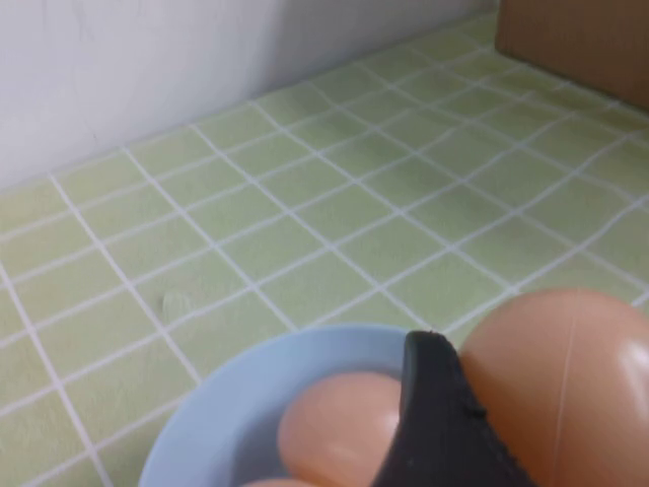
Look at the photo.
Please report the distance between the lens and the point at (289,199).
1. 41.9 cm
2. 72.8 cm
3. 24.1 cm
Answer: 1. 41.9 cm
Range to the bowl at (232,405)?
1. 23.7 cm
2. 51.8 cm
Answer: 1. 23.7 cm
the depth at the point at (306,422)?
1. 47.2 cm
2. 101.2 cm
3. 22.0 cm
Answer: 3. 22.0 cm
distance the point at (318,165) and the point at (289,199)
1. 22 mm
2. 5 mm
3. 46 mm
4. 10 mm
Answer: 3. 46 mm
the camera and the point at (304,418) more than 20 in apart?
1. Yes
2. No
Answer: 2. No
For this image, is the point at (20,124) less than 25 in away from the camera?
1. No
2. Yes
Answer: 2. Yes
